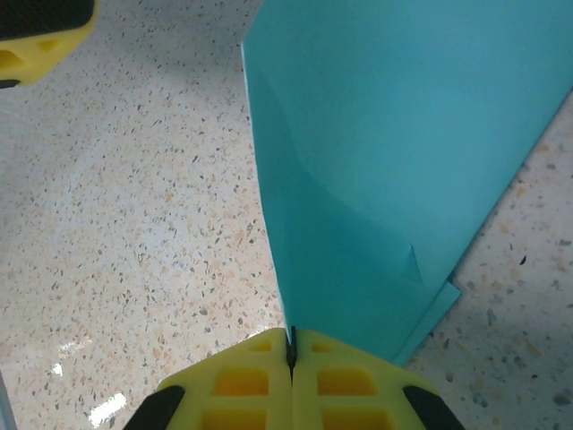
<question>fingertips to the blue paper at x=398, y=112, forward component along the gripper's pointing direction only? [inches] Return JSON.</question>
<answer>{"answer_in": 2.4}</answer>
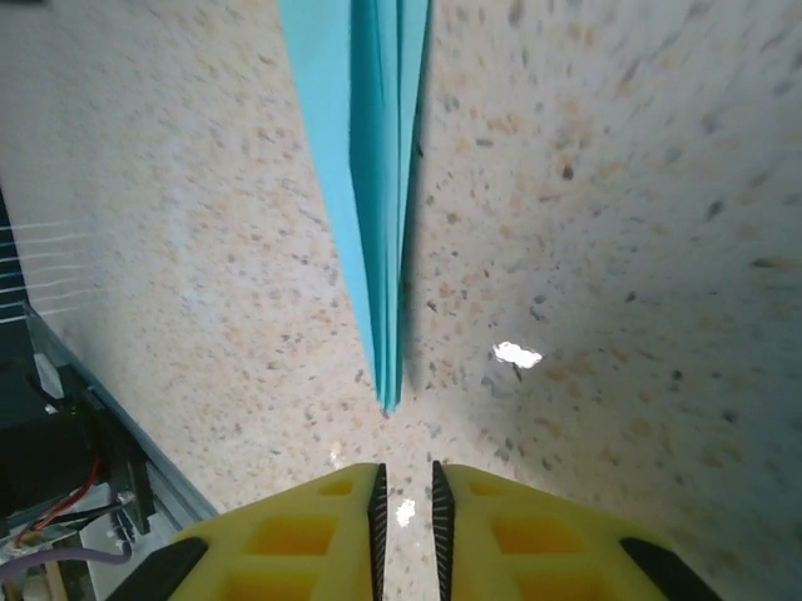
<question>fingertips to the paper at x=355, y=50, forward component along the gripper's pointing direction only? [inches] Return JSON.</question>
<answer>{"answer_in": 1.7}</answer>
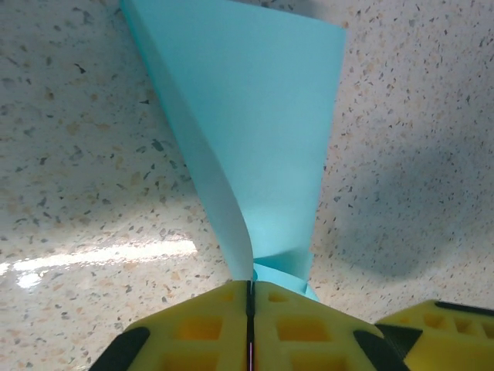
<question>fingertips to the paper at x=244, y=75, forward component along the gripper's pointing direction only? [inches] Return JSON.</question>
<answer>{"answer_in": 2.3}</answer>
